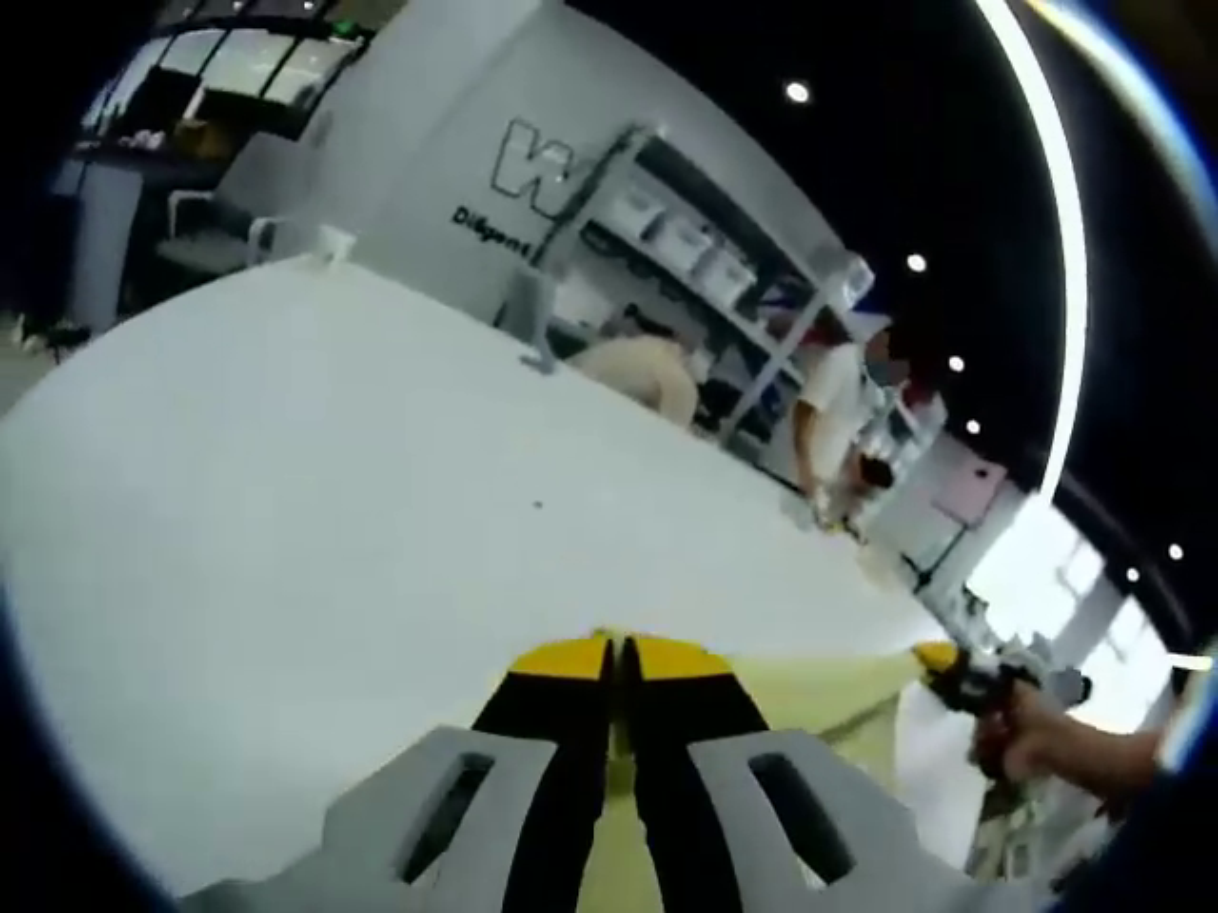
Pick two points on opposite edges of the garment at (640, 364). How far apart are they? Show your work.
True size ≈ 42.3 cm
Opposite edges: (600, 343), (698, 395)
Size in pixels = √((698 − 600)² + (395 − 343)²) = 111 px
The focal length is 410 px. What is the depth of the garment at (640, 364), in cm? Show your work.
Depth = focal length × true size ÷ size in pixels = 410 × 42.3 ÷ 111 = 156.2 cm
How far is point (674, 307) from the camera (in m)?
2.696
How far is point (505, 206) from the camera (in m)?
2.012
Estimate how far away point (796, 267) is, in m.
2.143
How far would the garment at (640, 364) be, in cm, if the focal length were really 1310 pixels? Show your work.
Depth = focal length × true size ÷ size in pixels = 1310 × 42.3 ÷ 111 = 499.2 cm
